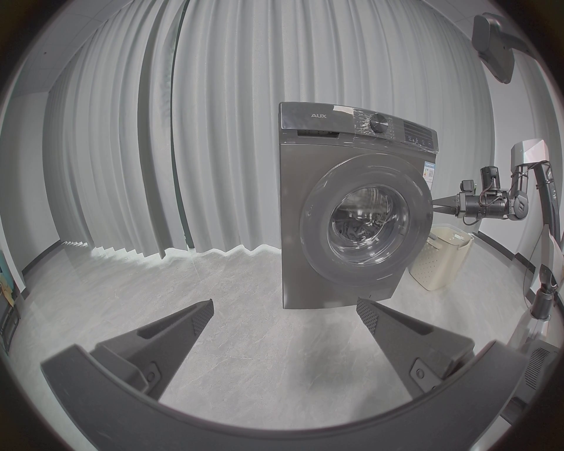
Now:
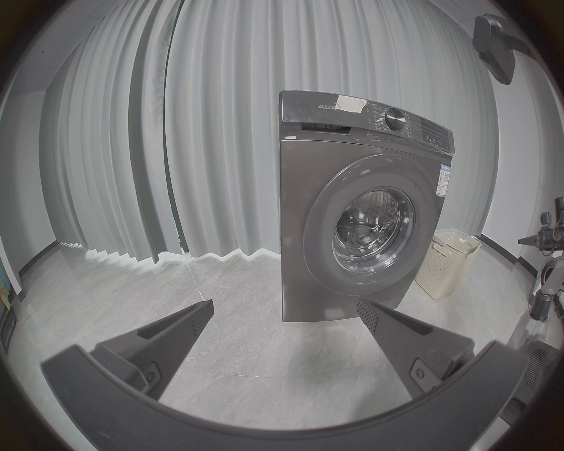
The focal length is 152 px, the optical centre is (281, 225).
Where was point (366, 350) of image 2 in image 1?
[362, 335]
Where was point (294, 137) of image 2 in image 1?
[292, 142]
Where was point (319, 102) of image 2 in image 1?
[312, 111]
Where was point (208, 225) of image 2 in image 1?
[212, 222]
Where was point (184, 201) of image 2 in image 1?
[190, 199]
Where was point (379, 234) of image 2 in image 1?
[373, 228]
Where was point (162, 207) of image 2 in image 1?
[169, 205]
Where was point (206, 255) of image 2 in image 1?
[210, 250]
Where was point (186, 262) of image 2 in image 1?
[191, 258]
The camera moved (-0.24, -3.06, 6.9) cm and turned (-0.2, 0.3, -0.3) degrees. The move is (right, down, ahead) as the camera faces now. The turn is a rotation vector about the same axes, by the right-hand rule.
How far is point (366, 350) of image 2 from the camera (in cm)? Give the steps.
In image 1: (362, 335)
Lens distortion: too large to triangulate
Estimated depth ≈ 46.8 cm
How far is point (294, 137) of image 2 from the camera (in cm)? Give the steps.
In image 1: (292, 142)
Lens distortion: too large to triangulate
Estimated depth ≈ 32.6 cm
